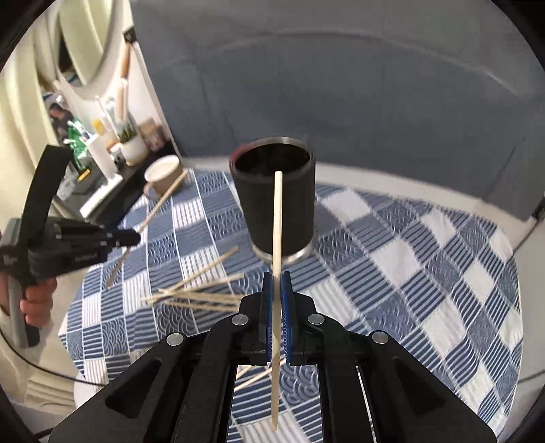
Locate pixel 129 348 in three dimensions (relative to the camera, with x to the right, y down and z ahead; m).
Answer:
(-0.245, 0.208, 0.253)

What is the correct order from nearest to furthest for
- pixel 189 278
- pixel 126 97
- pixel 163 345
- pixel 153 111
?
pixel 163 345 → pixel 189 278 → pixel 126 97 → pixel 153 111

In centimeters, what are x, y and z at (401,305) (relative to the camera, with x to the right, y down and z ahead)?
(19.5, 11.7, 25.7)

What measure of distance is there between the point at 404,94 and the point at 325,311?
40.4 cm

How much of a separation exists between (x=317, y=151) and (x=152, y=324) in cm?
48.7

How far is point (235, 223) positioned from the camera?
15.86 inches

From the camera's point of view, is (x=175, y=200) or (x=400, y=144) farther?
(x=175, y=200)

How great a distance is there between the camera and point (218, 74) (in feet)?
1.210

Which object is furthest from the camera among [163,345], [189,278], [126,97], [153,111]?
[153,111]

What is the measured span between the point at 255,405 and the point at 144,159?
65.0cm

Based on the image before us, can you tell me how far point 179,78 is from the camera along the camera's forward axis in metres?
0.396

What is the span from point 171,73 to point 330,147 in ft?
1.463

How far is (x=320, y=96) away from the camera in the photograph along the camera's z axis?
0.349 metres

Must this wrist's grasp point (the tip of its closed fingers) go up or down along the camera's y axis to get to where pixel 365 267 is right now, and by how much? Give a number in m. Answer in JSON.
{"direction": "down", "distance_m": 0.028}

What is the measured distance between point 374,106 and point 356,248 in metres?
0.274

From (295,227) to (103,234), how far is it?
0.238 meters

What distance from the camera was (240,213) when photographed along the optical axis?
0.417m

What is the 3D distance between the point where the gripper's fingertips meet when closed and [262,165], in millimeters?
207

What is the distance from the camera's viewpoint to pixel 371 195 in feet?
1.331

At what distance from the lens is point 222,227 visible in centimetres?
40.1

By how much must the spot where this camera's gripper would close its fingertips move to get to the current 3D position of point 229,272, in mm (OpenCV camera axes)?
(-71, 37, 207)

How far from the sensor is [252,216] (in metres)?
0.275

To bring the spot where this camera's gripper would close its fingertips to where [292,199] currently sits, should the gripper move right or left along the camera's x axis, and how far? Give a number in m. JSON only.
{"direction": "right", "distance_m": 0.022}

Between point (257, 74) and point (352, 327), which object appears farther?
point (257, 74)

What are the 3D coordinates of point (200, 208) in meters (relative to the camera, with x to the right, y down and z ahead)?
(-0.157, -0.041, 0.443)

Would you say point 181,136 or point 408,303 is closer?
point 408,303

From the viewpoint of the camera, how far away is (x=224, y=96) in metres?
0.413
